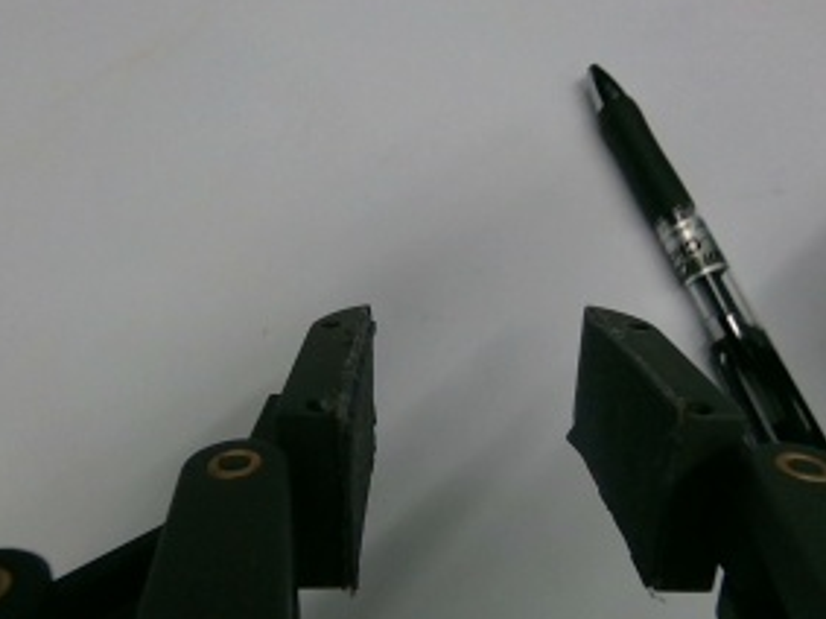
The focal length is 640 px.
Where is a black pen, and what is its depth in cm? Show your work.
Location: (760, 383)
Edges: (677, 275), (718, 252)
Size in the image = sqrt((718 - 677)^2 + (275 - 252)^2) = 47 px
Physical size ≈ 1.1 cm
Depth = focal length * physical size / size in the image = 640 * 1.1 / 47 = 15.0 cm
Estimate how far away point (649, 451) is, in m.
0.08
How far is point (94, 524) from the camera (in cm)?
13.9
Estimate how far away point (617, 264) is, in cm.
17.1
